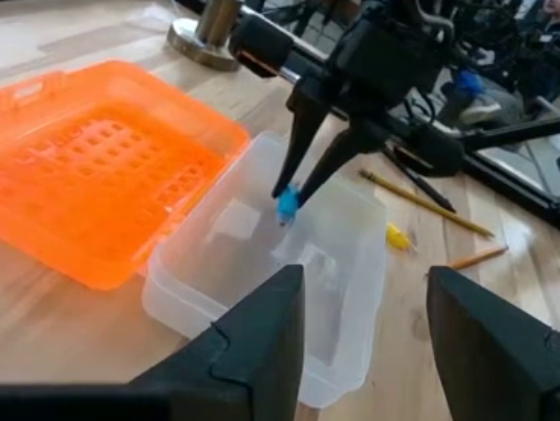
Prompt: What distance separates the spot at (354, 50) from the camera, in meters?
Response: 0.313

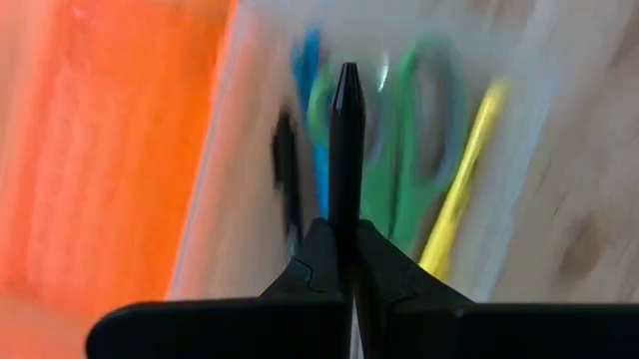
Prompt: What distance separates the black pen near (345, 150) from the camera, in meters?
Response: 0.093

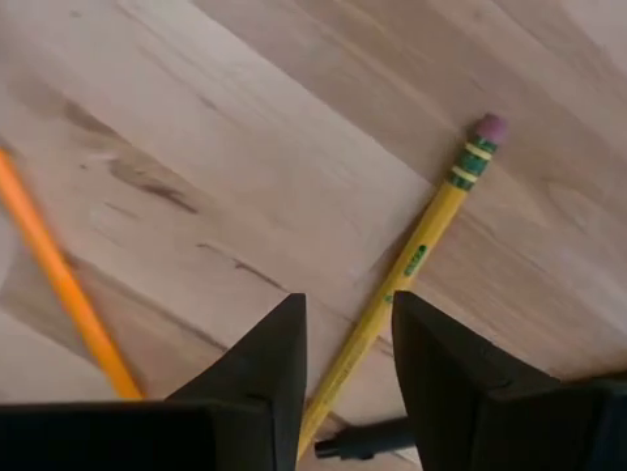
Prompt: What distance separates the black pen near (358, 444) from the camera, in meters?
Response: 0.154

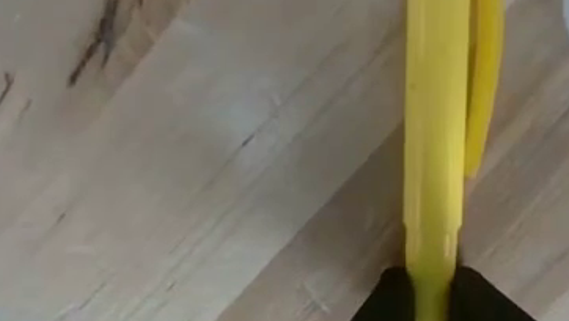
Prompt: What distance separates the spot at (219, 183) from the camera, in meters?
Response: 0.094

